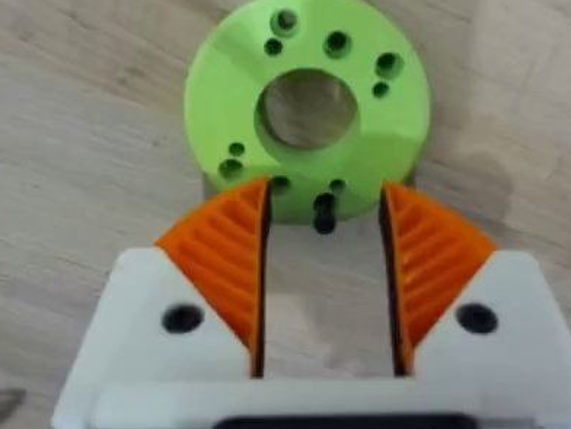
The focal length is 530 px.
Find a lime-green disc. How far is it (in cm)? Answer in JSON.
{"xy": [302, 28], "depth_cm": 17.5}
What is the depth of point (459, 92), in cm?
20.5
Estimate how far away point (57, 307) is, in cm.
24.7
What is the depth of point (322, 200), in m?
0.203
